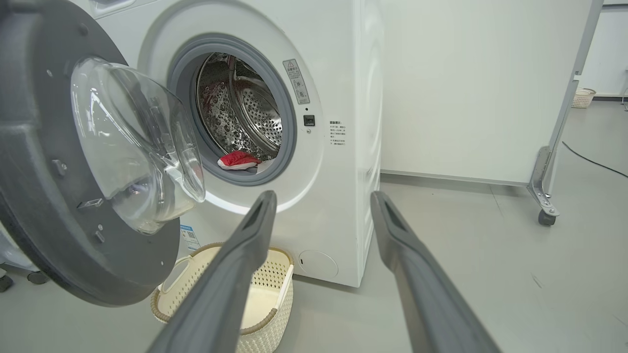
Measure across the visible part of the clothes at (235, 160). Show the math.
True size ≈ 10.3 cm
Endpoints: (218, 160), (259, 160)
Size in the image = 259 - 218 = 41 px
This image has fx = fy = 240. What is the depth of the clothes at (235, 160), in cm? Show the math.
Distance from the camera = focal length * true size / size in the image = 240 * 10.3 / 41 = 60.3 cm
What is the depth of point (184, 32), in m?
0.443
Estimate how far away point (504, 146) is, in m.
0.841
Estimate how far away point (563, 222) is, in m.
0.778
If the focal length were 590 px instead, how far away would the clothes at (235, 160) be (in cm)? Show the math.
Distance from the camera = focal length * true size / size in the image = 590 * 10.3 / 41 = 148.2 cm
